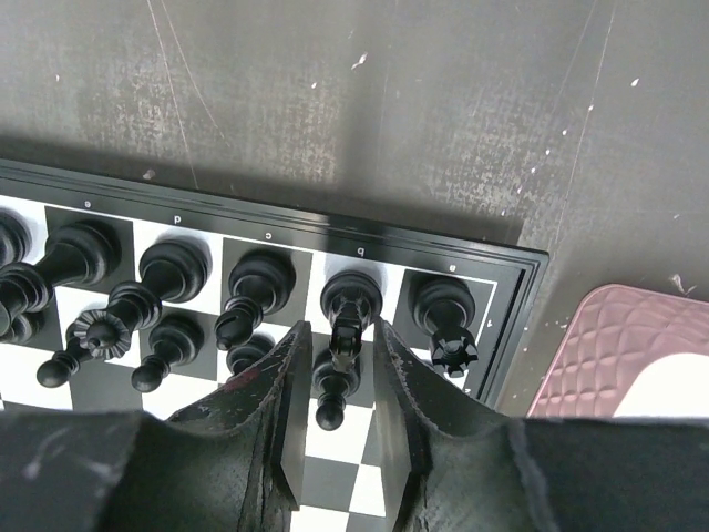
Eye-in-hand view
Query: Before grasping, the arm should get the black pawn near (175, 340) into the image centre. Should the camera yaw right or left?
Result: left
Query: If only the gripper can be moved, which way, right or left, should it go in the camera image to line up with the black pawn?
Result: left
